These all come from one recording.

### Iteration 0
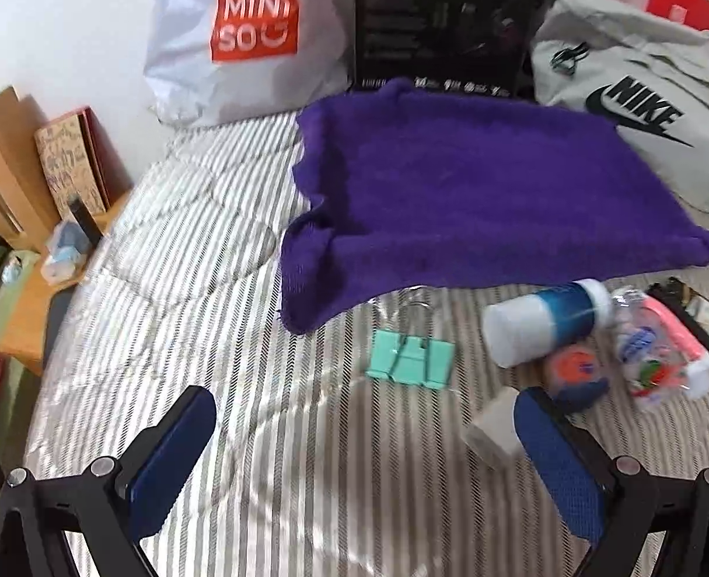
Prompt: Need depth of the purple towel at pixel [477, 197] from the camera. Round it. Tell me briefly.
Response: 27 cm.


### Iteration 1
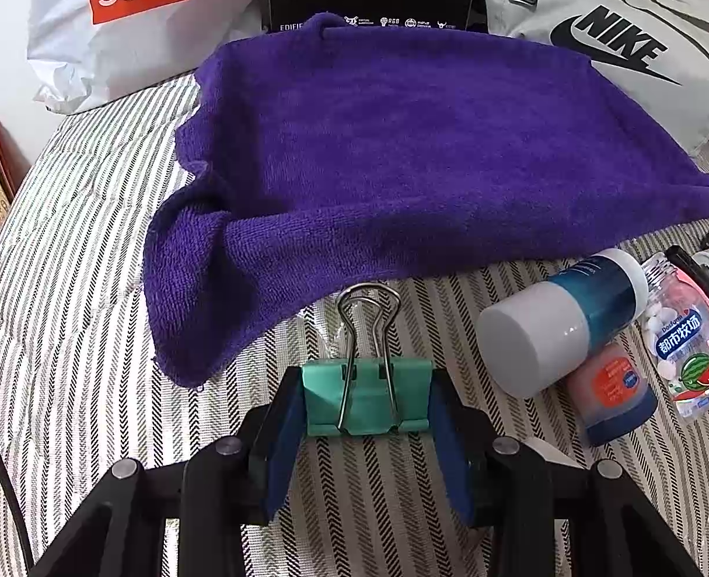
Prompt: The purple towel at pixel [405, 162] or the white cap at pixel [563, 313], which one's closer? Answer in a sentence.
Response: Pretty sure it's the white cap.

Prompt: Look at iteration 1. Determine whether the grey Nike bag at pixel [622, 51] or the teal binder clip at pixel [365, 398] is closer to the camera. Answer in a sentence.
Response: The teal binder clip is nearer.


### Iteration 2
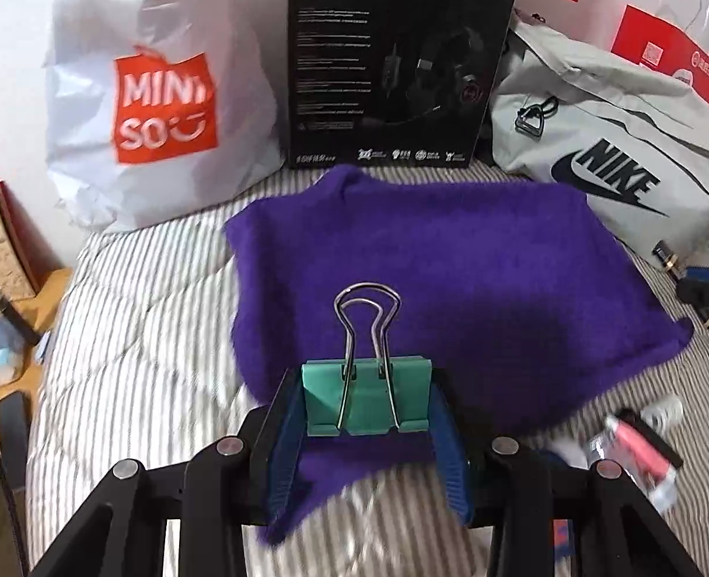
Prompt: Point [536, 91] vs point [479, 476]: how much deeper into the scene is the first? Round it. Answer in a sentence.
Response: Depth difference is 25 cm.

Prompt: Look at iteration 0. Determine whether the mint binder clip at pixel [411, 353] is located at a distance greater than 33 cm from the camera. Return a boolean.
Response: False


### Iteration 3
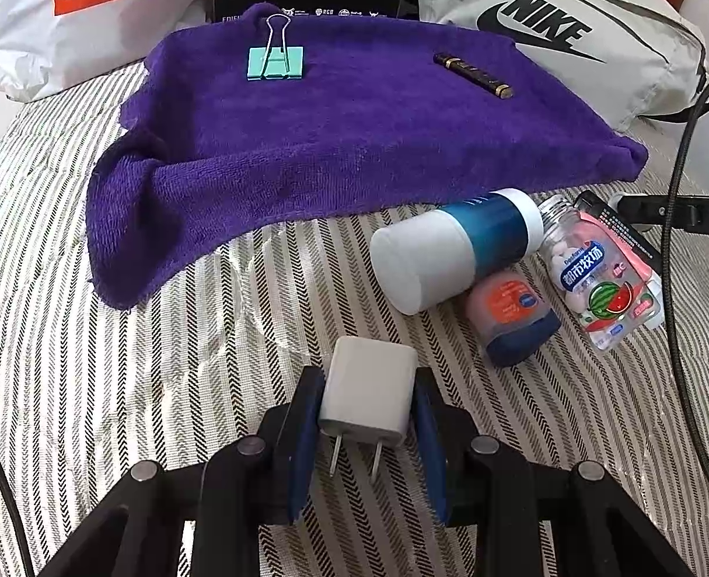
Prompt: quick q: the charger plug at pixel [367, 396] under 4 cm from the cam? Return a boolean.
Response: False

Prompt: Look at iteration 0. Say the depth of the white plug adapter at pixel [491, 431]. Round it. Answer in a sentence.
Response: Its depth is about 14 cm.


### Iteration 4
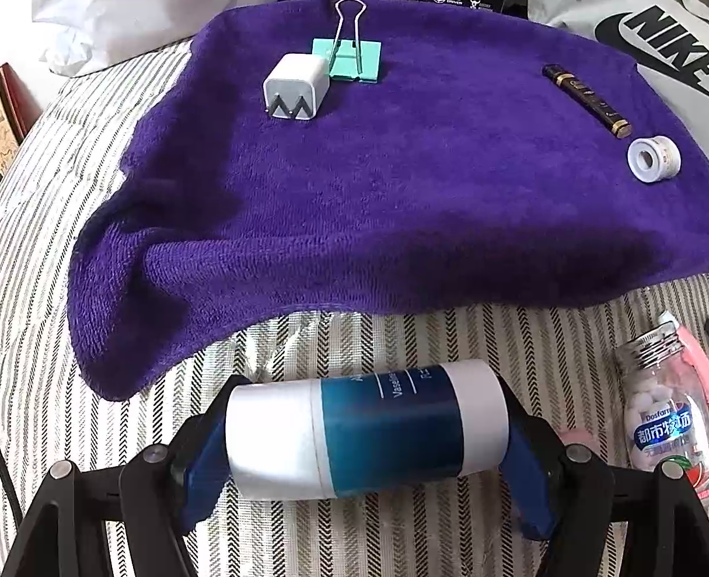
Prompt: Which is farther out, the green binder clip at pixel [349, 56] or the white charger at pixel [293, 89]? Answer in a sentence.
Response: The green binder clip is the farther one.

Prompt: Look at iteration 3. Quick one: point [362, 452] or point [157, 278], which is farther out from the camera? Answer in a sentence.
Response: I think point [157, 278].


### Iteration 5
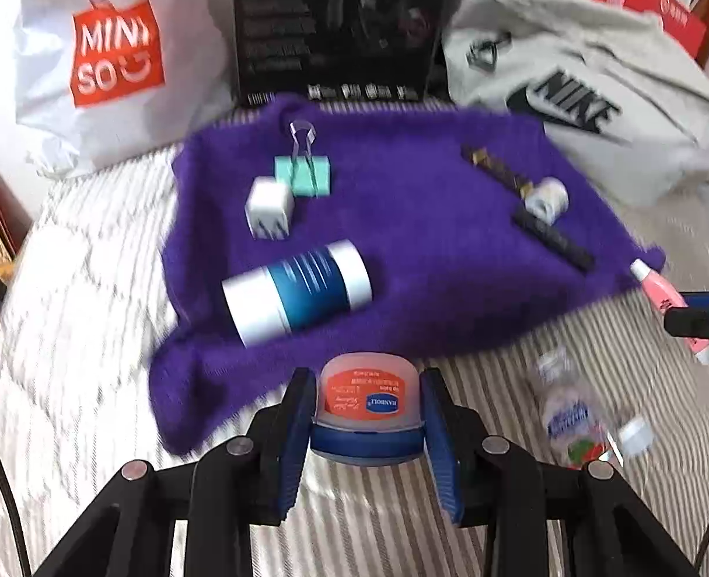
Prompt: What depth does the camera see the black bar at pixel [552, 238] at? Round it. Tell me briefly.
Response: Maybe 25 cm.

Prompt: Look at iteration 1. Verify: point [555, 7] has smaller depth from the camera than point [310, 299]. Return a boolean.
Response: False

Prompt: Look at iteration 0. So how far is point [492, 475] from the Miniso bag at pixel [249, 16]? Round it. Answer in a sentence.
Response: My estimate is 40 cm.

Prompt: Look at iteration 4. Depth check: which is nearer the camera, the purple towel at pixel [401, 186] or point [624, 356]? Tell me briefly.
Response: Point [624, 356], I think.

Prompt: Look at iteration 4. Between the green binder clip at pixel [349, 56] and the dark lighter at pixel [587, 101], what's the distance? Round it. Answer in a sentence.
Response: They're about 17 cm apart.

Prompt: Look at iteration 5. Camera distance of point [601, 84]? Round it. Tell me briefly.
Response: 26 cm or so.

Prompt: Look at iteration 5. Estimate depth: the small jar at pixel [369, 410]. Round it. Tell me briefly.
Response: 10 cm.

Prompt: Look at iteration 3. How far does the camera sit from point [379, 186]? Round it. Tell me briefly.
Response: Depth: 16 cm.

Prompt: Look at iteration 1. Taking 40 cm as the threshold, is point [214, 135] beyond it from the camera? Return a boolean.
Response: False

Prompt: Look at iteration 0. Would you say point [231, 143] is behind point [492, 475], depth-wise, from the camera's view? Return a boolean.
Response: True

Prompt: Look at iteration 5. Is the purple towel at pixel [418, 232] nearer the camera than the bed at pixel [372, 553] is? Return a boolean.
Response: False

